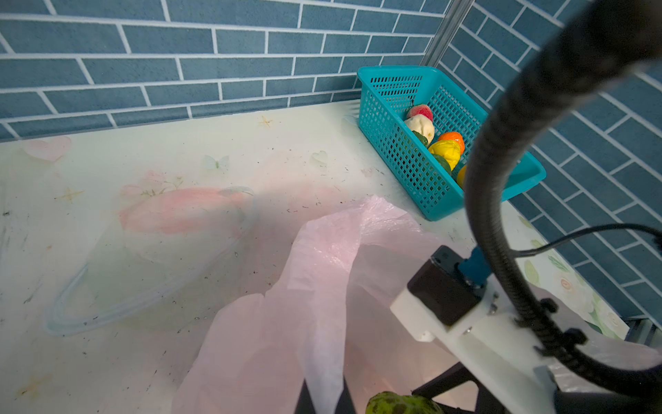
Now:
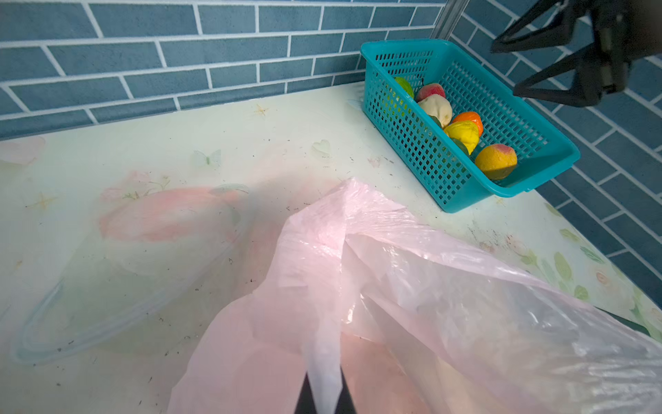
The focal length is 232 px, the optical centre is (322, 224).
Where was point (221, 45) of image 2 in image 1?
[233, 63]
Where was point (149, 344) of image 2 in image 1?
[163, 323]
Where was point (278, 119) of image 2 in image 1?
[281, 130]
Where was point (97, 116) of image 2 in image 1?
[117, 120]
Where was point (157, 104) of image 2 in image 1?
[171, 112]
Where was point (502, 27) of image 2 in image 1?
[483, 59]
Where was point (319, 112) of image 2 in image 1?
[318, 125]
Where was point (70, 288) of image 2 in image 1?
[94, 272]
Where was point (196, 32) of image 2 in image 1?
[212, 51]
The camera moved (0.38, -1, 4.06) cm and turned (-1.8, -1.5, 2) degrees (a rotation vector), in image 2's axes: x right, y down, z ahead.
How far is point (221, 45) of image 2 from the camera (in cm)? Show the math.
Match in image 1: (233, 63)
Lens distortion: small, but non-square pixels can throw off triangulation
Depth ≈ 38.2 cm
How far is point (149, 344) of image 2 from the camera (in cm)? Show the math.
Match in image 1: (163, 323)
Lens distortion: small, but non-square pixels can throw off triangulation
Depth ≈ 23.8 cm
